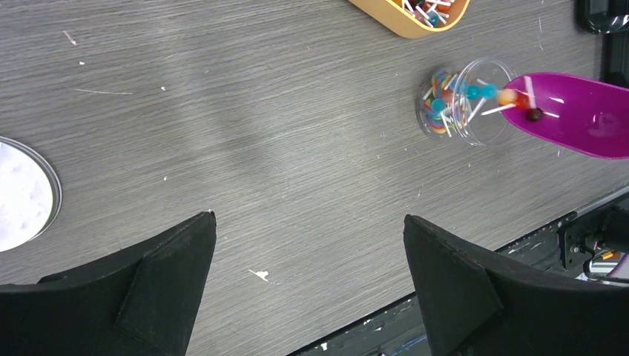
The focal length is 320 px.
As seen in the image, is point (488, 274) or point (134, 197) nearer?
point (488, 274)

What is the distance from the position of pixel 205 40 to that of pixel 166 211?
146mm

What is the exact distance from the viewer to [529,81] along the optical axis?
0.277 m

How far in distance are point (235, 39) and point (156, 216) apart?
16.4cm

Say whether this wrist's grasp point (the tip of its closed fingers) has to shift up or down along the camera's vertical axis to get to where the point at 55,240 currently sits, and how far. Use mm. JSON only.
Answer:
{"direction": "down", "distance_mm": 29}

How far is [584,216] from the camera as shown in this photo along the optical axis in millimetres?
473

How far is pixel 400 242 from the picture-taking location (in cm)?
36.7

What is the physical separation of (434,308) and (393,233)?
0.256 m

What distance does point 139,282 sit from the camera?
84mm

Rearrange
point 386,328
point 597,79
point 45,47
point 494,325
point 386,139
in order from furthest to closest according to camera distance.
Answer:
point 597,79, point 386,328, point 386,139, point 45,47, point 494,325

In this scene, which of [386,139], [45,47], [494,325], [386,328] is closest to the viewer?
[494,325]

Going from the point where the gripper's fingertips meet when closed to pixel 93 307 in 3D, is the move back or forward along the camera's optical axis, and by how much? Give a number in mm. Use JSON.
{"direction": "back", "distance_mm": 83}

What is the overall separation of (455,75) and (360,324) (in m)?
0.290

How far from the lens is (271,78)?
284 mm

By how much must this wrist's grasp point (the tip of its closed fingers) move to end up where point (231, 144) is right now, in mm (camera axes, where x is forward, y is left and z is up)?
(133, 70, 49)

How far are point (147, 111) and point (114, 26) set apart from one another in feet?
0.212

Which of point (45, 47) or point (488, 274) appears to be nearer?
point (488, 274)

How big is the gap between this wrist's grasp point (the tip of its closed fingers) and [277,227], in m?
0.168

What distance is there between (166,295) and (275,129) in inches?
8.31

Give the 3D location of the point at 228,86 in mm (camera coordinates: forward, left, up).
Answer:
(273, 73, 80)

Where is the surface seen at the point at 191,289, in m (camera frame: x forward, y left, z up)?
(0.120, 0.046, -0.041)

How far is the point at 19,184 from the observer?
225 mm

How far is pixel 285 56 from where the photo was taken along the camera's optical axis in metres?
0.285

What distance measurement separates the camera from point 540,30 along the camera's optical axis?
0.385m

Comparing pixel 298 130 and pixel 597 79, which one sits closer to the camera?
pixel 298 130

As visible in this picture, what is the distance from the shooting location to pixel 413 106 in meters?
0.341

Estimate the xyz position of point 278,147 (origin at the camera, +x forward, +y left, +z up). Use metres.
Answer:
(0.298, 0.033, 0.030)
